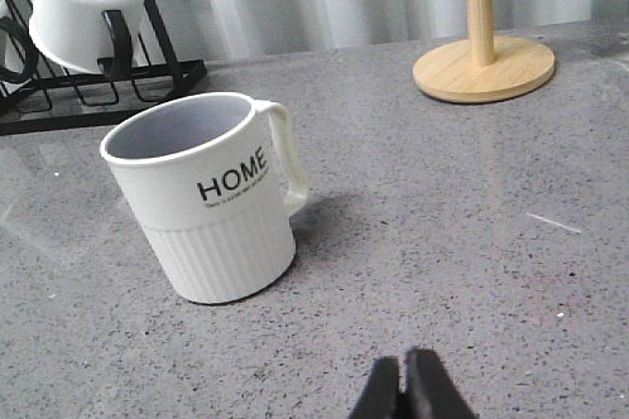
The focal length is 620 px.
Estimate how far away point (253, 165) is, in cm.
32.9
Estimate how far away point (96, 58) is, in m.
0.568
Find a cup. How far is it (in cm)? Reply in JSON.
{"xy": [190, 163], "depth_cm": 30.3}
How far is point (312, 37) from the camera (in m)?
0.741
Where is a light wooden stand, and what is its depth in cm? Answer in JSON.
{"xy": [481, 68], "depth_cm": 55.4}
